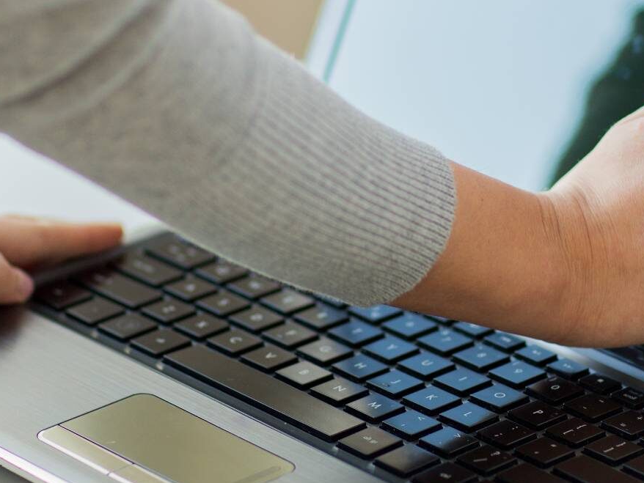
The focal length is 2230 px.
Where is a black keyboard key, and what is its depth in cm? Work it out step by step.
Position in the image: (265, 392)
Endpoints: (169, 352), (354, 430)
Span in the image = √((354 - 169)² + (430 - 352)²) = 201 px
Physical span ≈ 7.4 cm
Distance from the camera = focal length · physical span / span in the image = 2230 · 7.4 / 201 = 82.1 cm
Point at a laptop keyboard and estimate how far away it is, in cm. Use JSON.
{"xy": [407, 391], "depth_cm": 81.6}
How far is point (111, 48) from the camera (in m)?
0.67
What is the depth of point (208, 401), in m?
0.81
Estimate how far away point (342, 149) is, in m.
0.74
